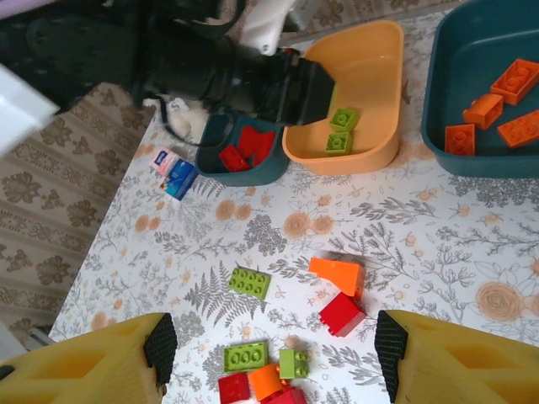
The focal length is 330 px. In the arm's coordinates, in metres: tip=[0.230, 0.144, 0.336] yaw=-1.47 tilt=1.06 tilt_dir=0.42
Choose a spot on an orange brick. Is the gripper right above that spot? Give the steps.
Orange brick: pixel (459, 136)
Spot straight below the gripper: (428, 376)
Error right in the picture: about 0.100 m
Error up in the picture: about 0.256 m
Picture right, in the arm's axes = (cos(yaw), sin(yaw)) = (cos(-1.47), sin(-1.47)) = (0.101, -0.995)
Picture up, in the arm's axes = (-sin(yaw), cos(yaw)) = (0.995, 0.101)
Move = error right * picture right + error up * picture up = 0.100 * (0.101, -0.995) + 0.256 * (0.995, 0.101) = (0.265, -0.074) m
Target = tip + move = (0.230, 0.144) + (0.265, -0.074) = (0.495, 0.070) m
Distance to move = sqrt(0.265^2 + (-0.074)^2) = 0.275 m
Lined up (within 0.02 m)? 0.275 >= 0.02, so no
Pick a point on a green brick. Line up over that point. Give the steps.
Green brick: pixel (249, 357)
Spot straight below the gripper: (428, 376)
Error right in the picture: about -0.212 m
Error up in the picture: about 0.030 m
Picture right, in the arm's axes = (cos(yaw), sin(yaw)) = (cos(-1.47), sin(-1.47)) = (0.101, -0.995)
Picture up, in the arm's axes = (-sin(yaw), cos(yaw)) = (0.995, 0.101)
Move = error right * picture right + error up * picture up = -0.212 * (0.101, -0.995) + 0.030 * (0.995, 0.101) = (0.008, 0.214) m
Target = tip + move = (0.230, 0.144) + (0.008, 0.214) = (0.238, 0.358) m
Distance to move = sqrt(0.008^2 + 0.214^2) = 0.214 m
Lined up before moving (within 0.02 m)? 0.214 >= 0.02, so no
